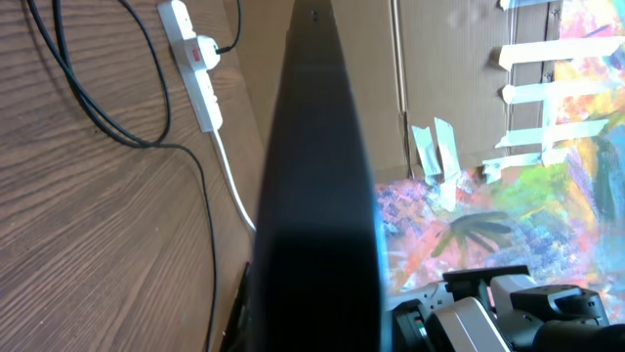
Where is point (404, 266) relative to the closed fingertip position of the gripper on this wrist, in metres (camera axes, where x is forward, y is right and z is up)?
(1.083, 0.341, -0.300)

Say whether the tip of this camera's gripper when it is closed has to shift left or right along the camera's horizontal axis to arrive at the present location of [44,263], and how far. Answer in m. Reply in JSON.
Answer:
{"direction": "left", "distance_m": 0.199}

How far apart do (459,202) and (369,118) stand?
43.4cm

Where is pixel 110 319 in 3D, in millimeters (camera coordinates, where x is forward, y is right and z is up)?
(285, -184, -129)

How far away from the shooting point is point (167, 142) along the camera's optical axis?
434mm

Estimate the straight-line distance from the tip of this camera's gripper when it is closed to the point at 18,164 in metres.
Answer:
0.254

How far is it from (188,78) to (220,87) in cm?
18.2

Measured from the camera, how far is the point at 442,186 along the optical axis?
1.044 m

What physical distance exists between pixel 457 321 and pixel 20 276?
278mm

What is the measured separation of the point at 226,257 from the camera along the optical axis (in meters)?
0.559

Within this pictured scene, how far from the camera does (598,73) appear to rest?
900 mm

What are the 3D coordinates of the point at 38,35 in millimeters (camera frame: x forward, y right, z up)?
(262, -229, 117)

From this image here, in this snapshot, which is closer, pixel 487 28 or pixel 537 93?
pixel 487 28

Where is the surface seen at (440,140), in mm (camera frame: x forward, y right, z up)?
(978, 394, 112)

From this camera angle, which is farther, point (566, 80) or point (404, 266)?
point (404, 266)

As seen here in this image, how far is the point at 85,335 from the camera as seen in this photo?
256 mm

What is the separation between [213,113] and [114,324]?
0.361m

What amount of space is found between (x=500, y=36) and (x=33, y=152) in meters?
1.023

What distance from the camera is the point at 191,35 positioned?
0.511 m

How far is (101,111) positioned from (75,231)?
119mm

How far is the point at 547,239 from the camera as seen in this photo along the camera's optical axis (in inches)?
44.32

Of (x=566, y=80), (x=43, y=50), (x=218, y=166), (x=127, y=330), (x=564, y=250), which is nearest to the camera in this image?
(x=43, y=50)

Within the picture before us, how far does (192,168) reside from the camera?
49.5 cm

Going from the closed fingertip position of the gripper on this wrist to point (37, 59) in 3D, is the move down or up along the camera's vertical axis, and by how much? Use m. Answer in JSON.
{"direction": "up", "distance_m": 0.130}

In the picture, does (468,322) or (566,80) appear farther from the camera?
(566,80)

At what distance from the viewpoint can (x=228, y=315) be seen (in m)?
0.076

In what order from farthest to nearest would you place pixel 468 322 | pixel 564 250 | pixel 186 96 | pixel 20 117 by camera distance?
1. pixel 564 250
2. pixel 186 96
3. pixel 20 117
4. pixel 468 322
